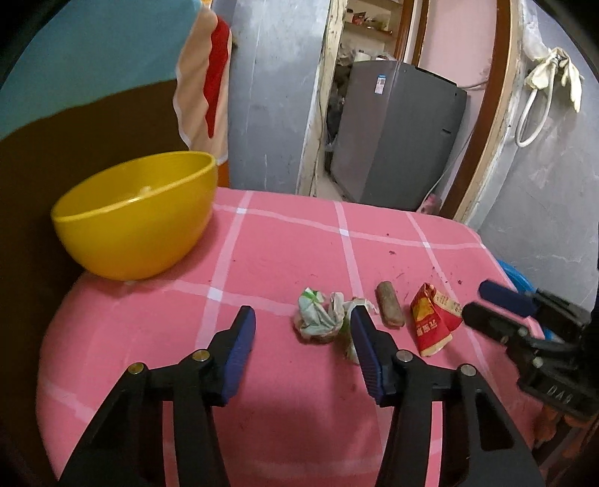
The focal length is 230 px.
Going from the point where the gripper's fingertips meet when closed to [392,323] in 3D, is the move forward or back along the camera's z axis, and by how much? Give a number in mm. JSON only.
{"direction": "forward", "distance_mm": 22}

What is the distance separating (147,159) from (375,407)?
0.277m

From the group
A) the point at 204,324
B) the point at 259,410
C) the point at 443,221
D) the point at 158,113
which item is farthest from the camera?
the point at 443,221

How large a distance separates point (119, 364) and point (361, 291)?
178 millimetres

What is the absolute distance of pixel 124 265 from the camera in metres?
0.110

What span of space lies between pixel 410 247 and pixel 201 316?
0.220m

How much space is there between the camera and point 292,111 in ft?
1.679

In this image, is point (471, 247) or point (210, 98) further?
point (210, 98)

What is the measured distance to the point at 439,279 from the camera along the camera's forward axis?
0.207 metres

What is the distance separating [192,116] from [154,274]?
0.870 feet

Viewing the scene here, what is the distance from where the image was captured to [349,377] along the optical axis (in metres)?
0.122

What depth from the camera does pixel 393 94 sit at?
0.769 meters

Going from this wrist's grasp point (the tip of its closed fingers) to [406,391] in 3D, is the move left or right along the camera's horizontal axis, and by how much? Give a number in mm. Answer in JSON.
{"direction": "right", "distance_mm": 34}

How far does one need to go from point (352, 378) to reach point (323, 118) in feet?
2.012

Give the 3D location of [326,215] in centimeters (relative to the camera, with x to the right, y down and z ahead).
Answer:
(2.8, -4.0, 25.1)

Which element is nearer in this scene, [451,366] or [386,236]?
[451,366]

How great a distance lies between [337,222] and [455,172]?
111.8cm

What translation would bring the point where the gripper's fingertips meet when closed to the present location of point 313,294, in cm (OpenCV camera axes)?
(0.8, -1.1, 0.1)

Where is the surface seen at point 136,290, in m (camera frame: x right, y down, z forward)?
(-0.112, 0.026, 0.127)

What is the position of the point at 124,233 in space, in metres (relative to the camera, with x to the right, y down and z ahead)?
(-0.093, -0.010, 0.094)

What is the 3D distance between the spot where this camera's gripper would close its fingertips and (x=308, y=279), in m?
0.049

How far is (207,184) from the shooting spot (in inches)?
5.33

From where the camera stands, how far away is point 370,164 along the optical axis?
102.1cm

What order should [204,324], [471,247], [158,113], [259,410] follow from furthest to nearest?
[471,247] > [158,113] > [204,324] > [259,410]

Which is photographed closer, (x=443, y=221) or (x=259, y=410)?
(x=259, y=410)

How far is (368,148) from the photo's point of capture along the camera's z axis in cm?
101.6

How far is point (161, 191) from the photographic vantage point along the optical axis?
9.8 cm
